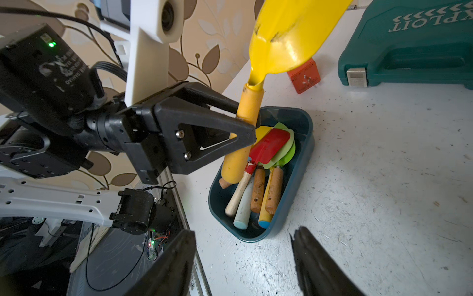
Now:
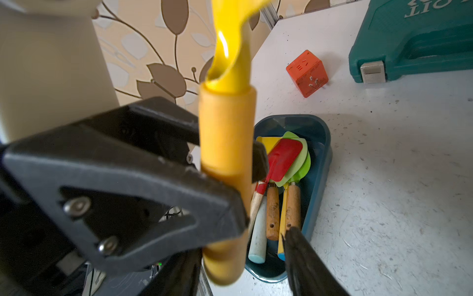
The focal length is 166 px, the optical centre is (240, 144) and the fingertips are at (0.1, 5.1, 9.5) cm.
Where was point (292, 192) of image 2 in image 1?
[275, 173]
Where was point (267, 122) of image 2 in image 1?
[261, 113]
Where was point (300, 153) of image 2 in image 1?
[287, 142]
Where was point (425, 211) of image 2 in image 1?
[380, 195]
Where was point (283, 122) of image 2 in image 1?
[276, 113]
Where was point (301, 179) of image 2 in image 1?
[285, 164]
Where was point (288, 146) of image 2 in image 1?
[277, 135]
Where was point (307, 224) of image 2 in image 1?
[284, 200]
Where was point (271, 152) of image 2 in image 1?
[262, 139]
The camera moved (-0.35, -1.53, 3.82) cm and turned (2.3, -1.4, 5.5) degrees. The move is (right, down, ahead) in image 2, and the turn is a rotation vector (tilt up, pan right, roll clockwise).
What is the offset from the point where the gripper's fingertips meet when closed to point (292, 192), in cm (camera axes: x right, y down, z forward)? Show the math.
Match in image 1: (275, 173)
Lens distortion: small, but non-square pixels can throw off triangulation
Depth by eye ≈ 26.2 cm
Right of the camera ≈ 8.2 cm
Down from the camera ≈ 7.1 cm
Offset = (right, down, depth) - fingertips = (8.2, 7.1, 26.2) - (0.1, 5.1, 9.5) = (8.1, 2.0, 16.7) cm
Between the fingers? no
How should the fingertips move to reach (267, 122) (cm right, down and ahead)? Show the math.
Match in image 1: (261, 113)
Lens distortion: small
Without the rotation = (261, 113) rotated by (-2.3, 1.4, -5.5) degrees = (262, 118)
Shift in x = 262 - 267 = -5 px, too small to triangulate
Depth by eye ≈ 33.9 cm
Right of the camera ≈ 5.5 cm
Down from the camera ≈ -4.1 cm
Offset = (right, down, depth) - fingertips = (5.5, -4.1, 33.9) - (0.1, 5.1, 9.5) = (5.4, -9.2, 24.4) cm
Between the fingers? no
